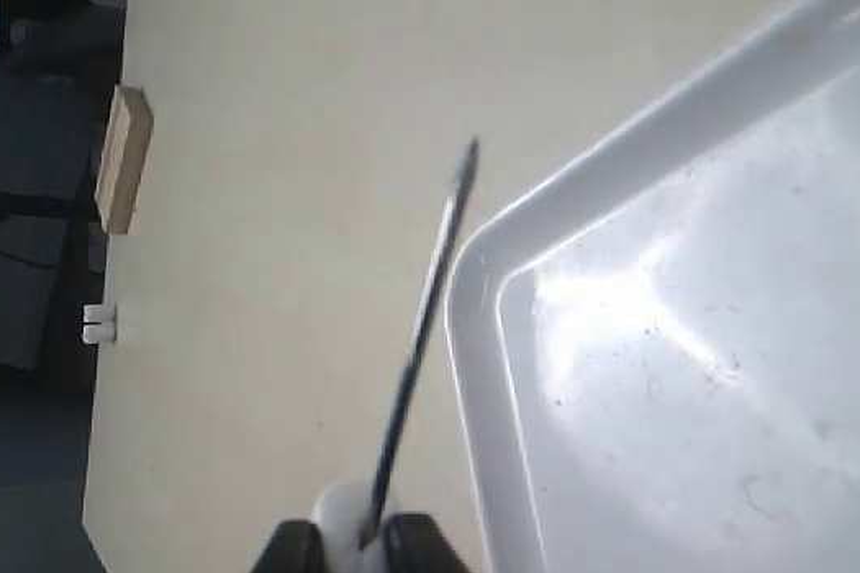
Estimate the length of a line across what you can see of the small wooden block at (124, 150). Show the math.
Physical size ≈ 12.4 cm
Edges: (109, 233), (136, 90)
Apparent size = √((136 − 109)² + (233 − 90)²) = 146 px
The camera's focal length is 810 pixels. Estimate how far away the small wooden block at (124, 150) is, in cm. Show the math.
Depth = focal length × physical size / apparent size = 810 × 12.4 / 146 = 68.8 cm
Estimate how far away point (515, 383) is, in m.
0.266
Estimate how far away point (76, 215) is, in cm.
149.8
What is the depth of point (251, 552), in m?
0.459
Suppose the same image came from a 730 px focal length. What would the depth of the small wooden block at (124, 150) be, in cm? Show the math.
Depth = focal length × physical size / apparent size = 730 × 12.4 / 146 = 62.0 cm
